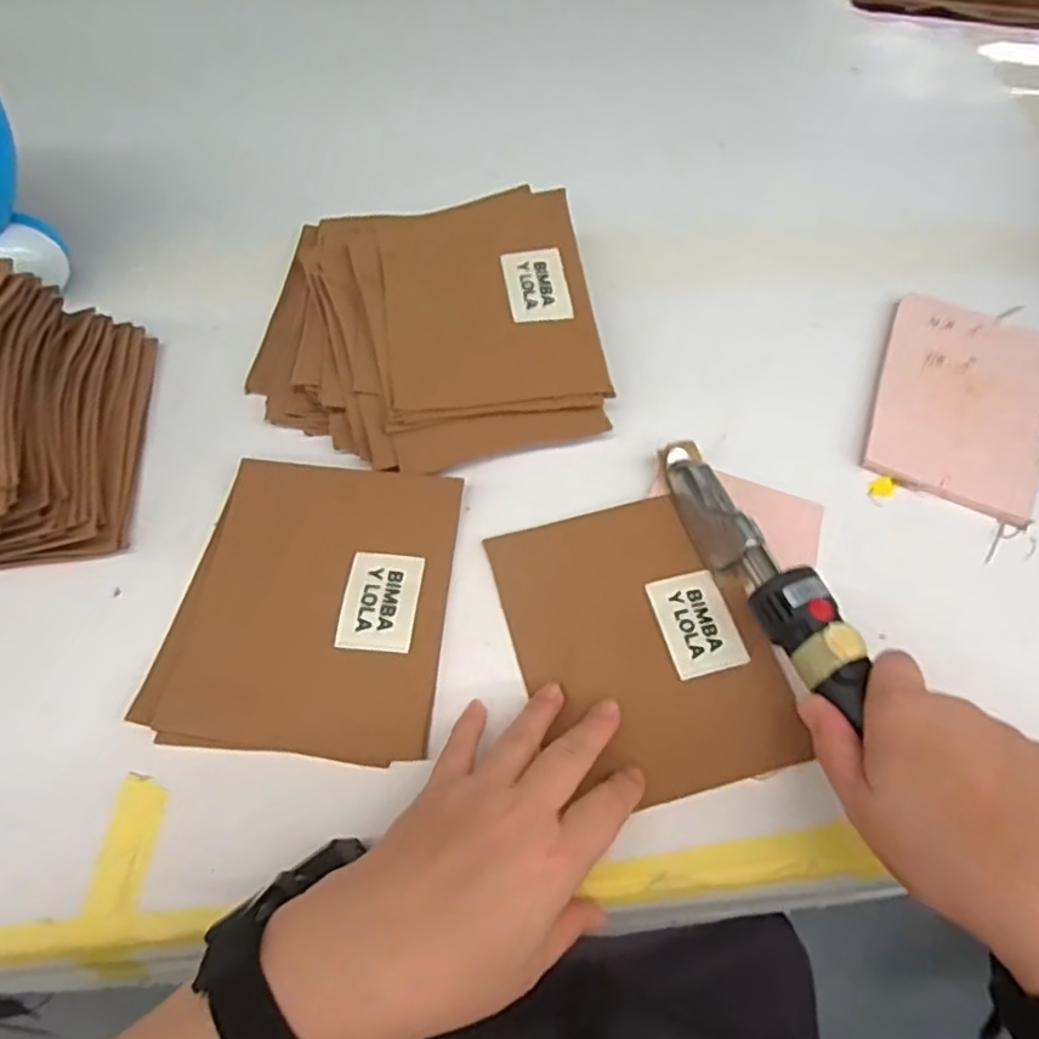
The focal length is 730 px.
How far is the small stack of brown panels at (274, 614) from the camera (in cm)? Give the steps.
Opposite edges: (127, 713), (428, 744)
Actual size ≈ 17.1 cm
Size in pixels = √((428 − 127)² + (744 − 713)²) = 303 px
Distance = focal length × actual size / size in pixels = 730 × 17.1 / 303 = 41.2 cm
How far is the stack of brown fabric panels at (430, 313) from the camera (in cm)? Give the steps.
Opposite edges: (246, 389), (614, 391)
Actual size ≈ 25.3 cm
Size in pixels = √((614 − 246)² + (391 − 389)²) = 368 px
Distance = focal length × actual size / size in pixels = 730 × 25.3 / 368 = 50.2 cm
